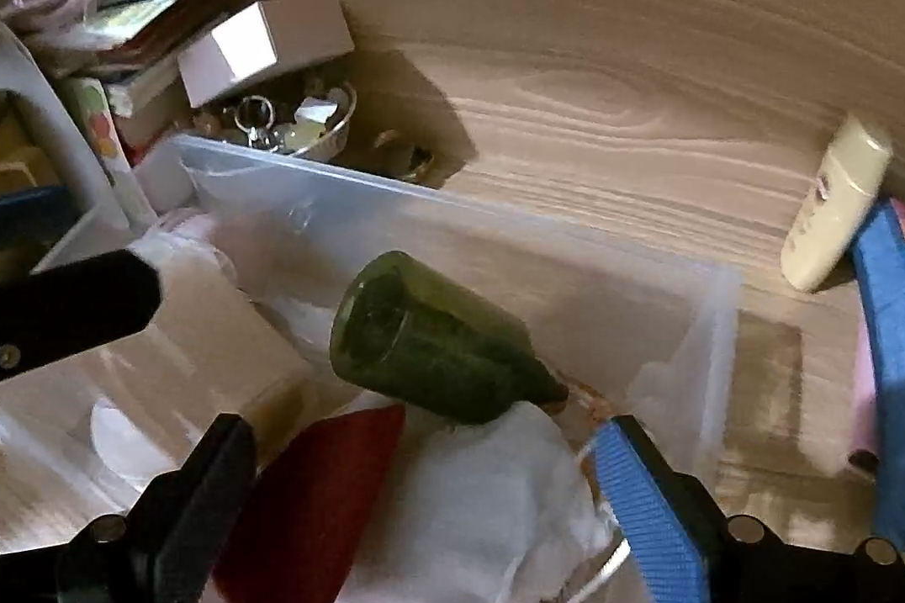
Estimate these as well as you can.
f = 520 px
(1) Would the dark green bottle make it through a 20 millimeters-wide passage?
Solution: nope
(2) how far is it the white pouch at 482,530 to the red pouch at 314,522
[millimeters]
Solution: approx. 43 millimeters
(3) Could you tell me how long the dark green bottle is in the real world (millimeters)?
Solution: approx. 69 millimeters
